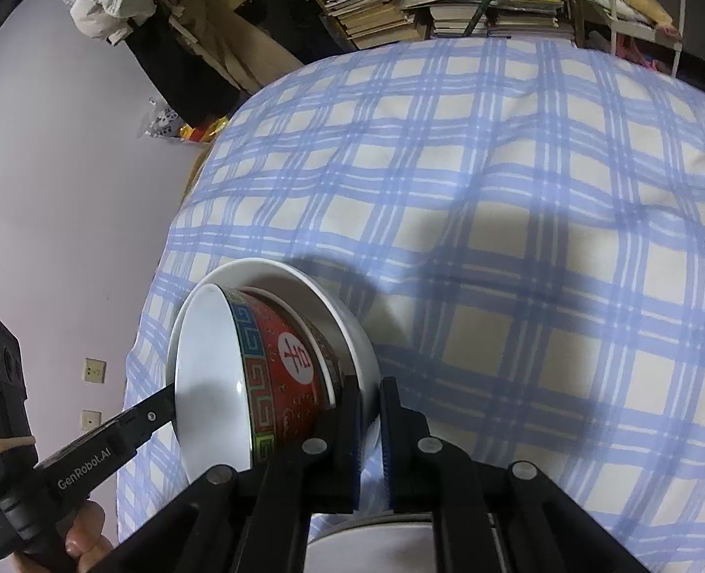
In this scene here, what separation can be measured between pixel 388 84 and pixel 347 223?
0.145 m

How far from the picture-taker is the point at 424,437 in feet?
0.272

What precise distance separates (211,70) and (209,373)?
925 mm

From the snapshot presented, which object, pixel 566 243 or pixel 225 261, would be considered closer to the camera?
pixel 566 243

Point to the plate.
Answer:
(380, 570)

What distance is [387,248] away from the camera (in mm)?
176

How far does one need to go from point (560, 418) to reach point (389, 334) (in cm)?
9.8

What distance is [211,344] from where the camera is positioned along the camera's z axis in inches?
6.07

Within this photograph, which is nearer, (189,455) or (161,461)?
(189,455)

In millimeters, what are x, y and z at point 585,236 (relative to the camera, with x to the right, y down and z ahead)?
(116, -27, 120)

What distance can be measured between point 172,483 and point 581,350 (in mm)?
345

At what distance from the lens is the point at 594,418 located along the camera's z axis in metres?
0.101

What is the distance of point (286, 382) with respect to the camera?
10.7cm

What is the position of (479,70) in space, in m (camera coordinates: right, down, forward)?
(0.099, -0.178, 0.188)

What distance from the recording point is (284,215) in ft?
0.725

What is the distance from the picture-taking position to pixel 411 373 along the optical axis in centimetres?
14.6

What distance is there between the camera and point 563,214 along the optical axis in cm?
12.8

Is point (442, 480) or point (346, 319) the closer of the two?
point (442, 480)
